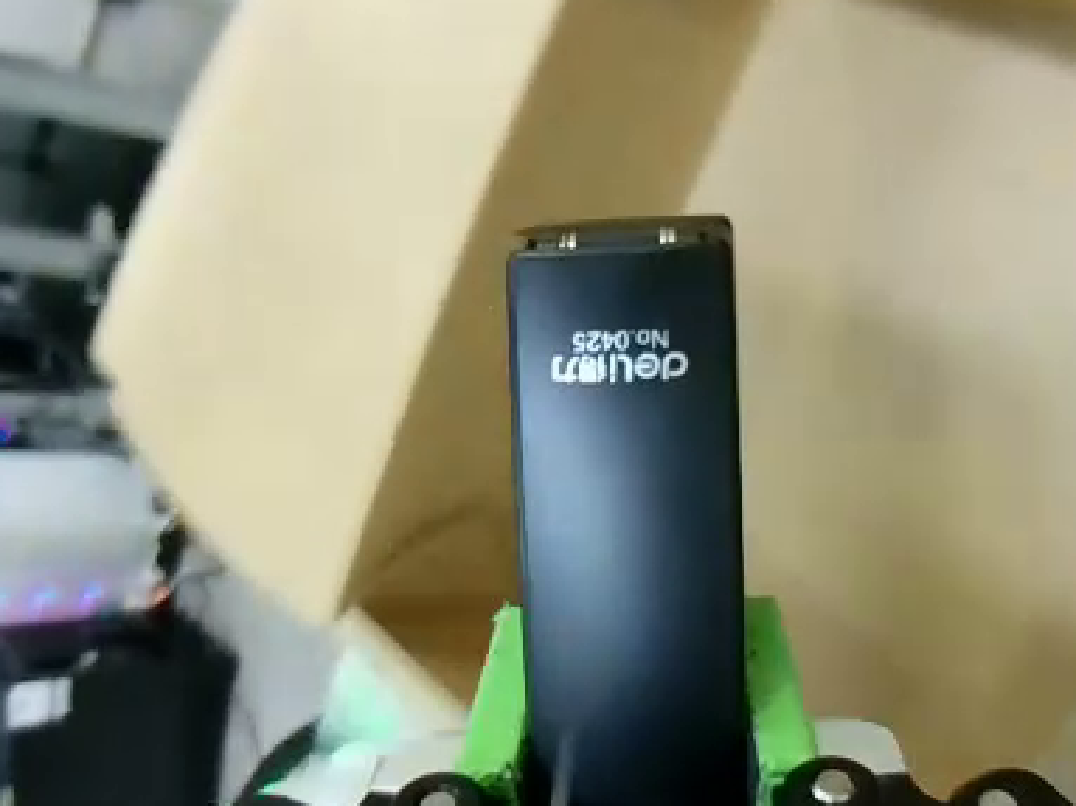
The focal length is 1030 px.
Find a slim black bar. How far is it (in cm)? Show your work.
Position in the image: (619, 304)
Edges: (527, 631), (744, 623)
Span in the image = sqrt((744 - 527)^2 + (631 - 623)^2) = 217 px
Physical span ≈ 2.8 cm
Depth = focal length * physical span / span in the image = 1030 * 2.8 / 217 = 13.3 cm
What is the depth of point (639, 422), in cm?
13.0
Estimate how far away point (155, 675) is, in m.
1.714
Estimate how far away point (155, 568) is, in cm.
195.4
